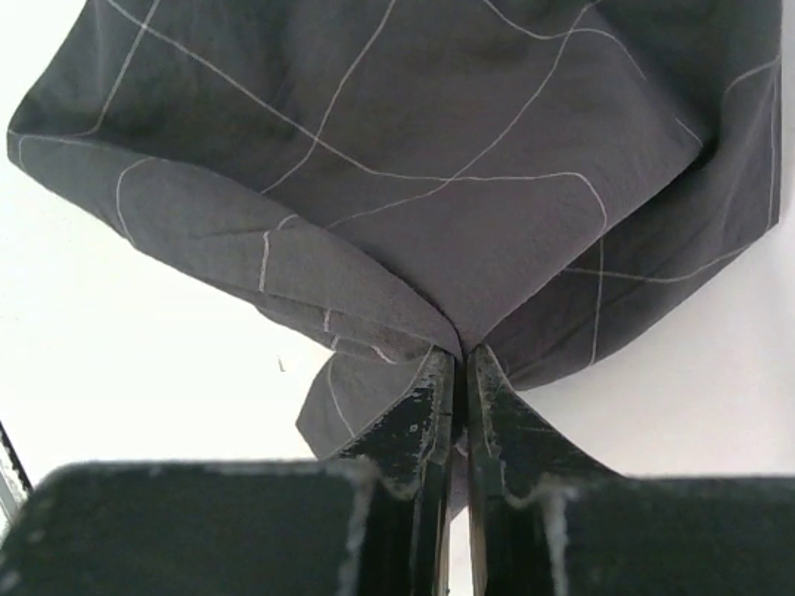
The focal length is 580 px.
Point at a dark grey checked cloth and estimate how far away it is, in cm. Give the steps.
Pixel: (412, 142)
Edges: (61, 195), (778, 195)
Size in pixels = 778 − 61 = 717 px
True size ≈ 32.6 cm
Depth = focal length × true size ÷ size in pixels = 580 × 32.6 ÷ 717 = 26.4 cm
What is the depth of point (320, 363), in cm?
32.2
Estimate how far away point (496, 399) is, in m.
0.10
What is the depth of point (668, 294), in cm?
28.0
